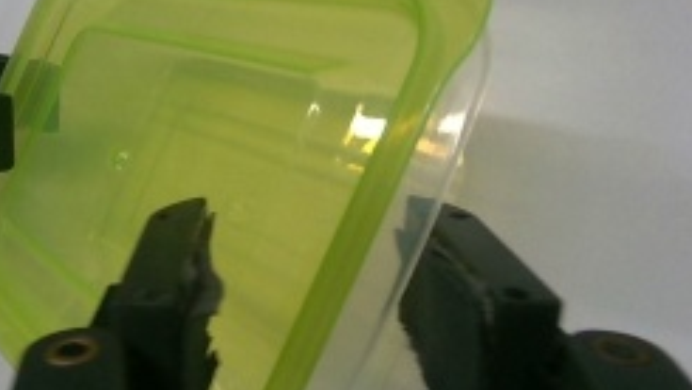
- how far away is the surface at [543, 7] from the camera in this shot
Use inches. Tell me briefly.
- 6.0 inches from the camera.
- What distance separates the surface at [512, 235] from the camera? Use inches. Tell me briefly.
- About 5.5 inches from the camera.
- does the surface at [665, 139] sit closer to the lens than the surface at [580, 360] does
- No
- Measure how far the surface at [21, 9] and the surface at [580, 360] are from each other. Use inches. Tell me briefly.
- Around 13.0 inches.
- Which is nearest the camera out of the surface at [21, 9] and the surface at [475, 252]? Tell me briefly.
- The surface at [475, 252] sits closer.
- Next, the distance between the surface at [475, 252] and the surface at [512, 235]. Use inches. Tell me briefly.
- That's roughly 2.4 inches.
